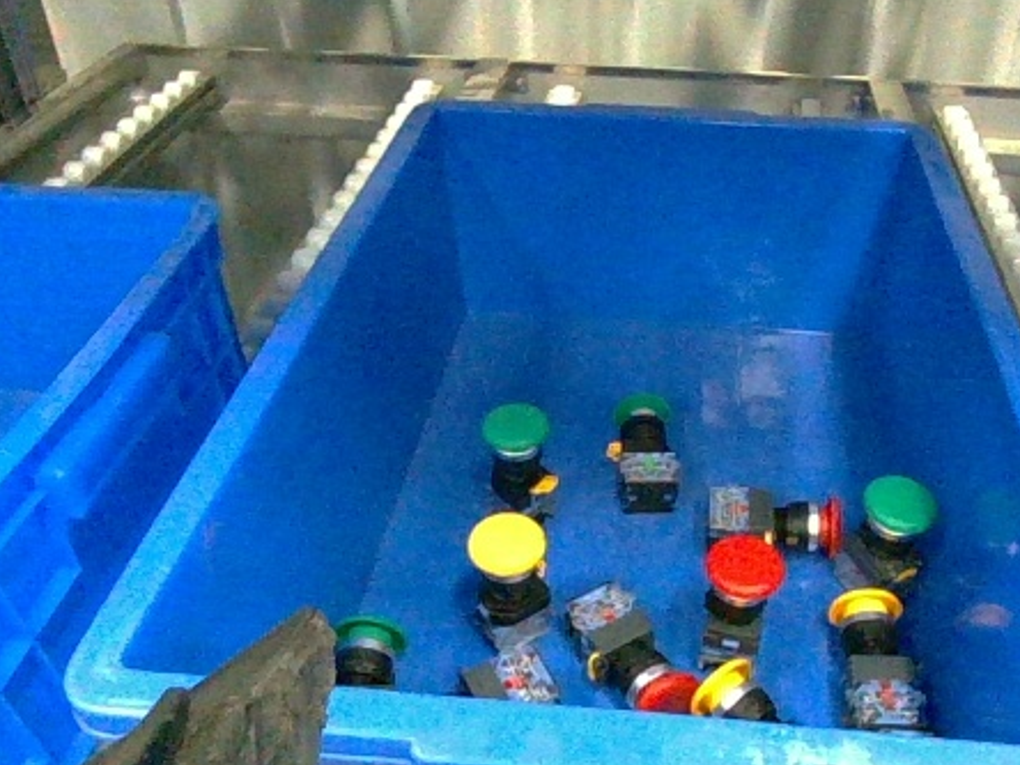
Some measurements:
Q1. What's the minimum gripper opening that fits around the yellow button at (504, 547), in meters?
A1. 0.039 meters

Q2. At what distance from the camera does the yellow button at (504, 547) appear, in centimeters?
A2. 46.4 centimeters

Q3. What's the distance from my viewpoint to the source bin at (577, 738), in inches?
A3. 10.9 inches

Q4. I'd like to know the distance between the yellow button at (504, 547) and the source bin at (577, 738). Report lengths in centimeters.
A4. 19.6 centimeters

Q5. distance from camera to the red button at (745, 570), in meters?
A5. 0.460 meters

